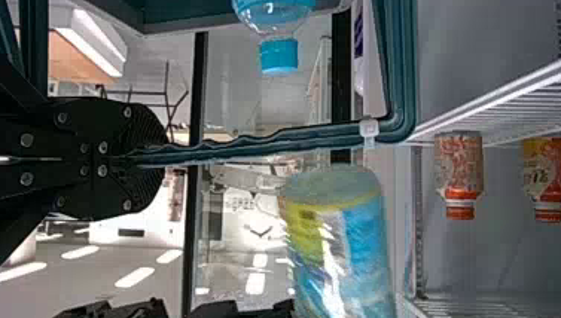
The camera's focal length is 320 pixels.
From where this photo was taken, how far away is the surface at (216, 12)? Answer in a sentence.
The estimated depth of the surface at (216, 12) from the camera is 37.0cm.
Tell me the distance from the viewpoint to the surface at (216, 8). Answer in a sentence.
From the viewpoint of this photo, the surface at (216, 8) is 37.0cm away.
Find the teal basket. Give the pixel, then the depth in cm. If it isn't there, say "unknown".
(176, 11), 37.3cm
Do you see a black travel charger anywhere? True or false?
false
